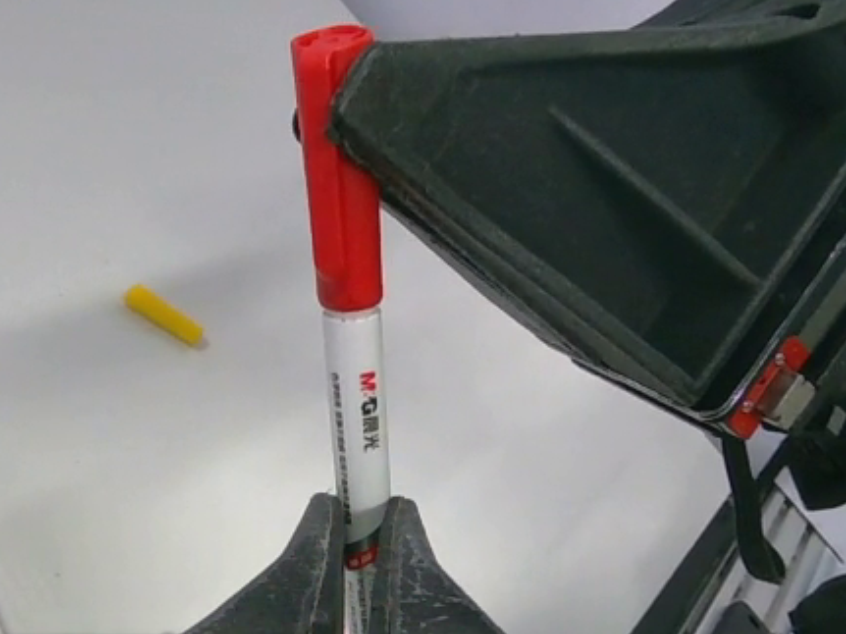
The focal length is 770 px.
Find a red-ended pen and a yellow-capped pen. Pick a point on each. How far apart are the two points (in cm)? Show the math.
Red-ended pen: pixel (342, 195), depth ≈ 11.6 cm
Yellow-capped pen: pixel (152, 305), depth ≈ 38.8 cm
Difference in the image plane ≈ 12.1 cm
Depth difference = 38.8 - 11.6 = 27.2 cm
Total distance = √(difference in the image plane² + depth difference²) = √(12.1² + 27.2²) = 29.8 cm
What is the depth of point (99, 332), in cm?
37.0
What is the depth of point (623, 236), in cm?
13.2
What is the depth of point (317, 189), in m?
0.117
